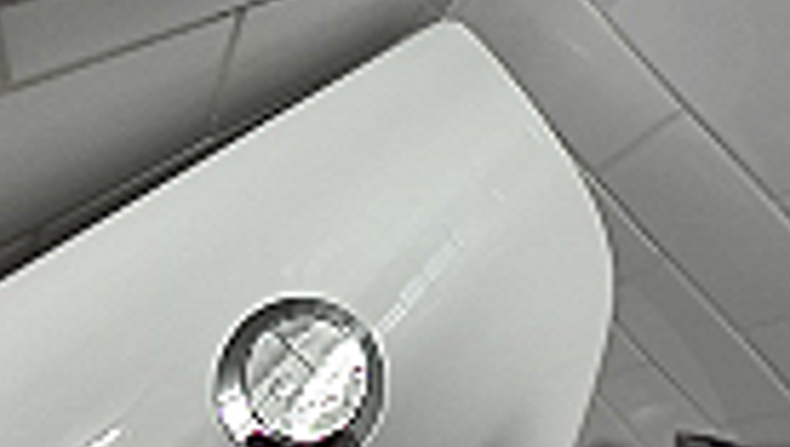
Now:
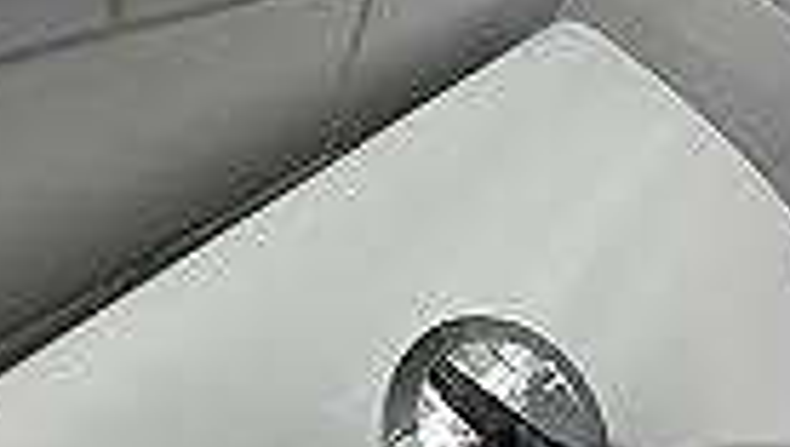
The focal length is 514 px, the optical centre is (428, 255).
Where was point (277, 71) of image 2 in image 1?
[153, 89]
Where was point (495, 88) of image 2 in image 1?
[364, 92]
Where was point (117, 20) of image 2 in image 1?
[6, 81]
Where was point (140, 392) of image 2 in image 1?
[30, 351]
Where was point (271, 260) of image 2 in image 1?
[144, 248]
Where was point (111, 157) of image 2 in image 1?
[3, 167]
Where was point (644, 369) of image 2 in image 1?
[438, 340]
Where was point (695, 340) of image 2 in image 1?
[486, 319]
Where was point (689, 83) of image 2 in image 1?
[552, 87]
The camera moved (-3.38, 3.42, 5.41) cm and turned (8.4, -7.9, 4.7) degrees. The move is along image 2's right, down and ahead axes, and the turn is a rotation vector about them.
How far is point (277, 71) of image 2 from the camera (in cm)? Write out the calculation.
Same point in image 1: (153, 89)
Lens distortion: small
With the camera's turn undone = (153, 89) rotated by (-8.4, 7.9, -4.7) degrees = (237, 194)
Shift in y = 194 - 71 = 123 px
Pixels from centre = 194 - 255 = -61 px
Depth = (focal length · move down - pixels from centre · move ahead) / shift = (514 · 3.42 - (-61) · 5.41) / 123 = (1757.88 - (-330.01)) / 123 = 2087.89 / 123 = 17.0 cm
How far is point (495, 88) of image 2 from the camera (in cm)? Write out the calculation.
Same point in image 1: (364, 92)
Lens distortion: small
With the camera's turn undone = (364, 92) rotated by (-8.4, 7.9, -4.7) degrees = (427, 176)
Shift in y = 176 - 88 = 88 px
Pixels from centre = 176 - 255 = -79 px
Depth = (focal length · move down - pixels from centre · move ahead) / shift = (514 · 3.42 - (-79) · 5.41) / 88 = (1757.88 - (-427.39)) / 88 = 2185.27 / 88 = 24.8 cm
